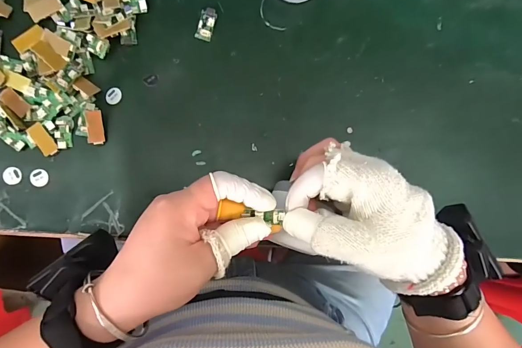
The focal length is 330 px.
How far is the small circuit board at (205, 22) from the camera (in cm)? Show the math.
Opposite edges: (211, 7), (201, 40)
Real size ≈ 3.5 cm
Apparent size = √((211 − 201)² + (40 − 7)²) = 34 px
Depth = focal length × real size / apparent size = 330 × 3.5 / 34 = 34.0 cm
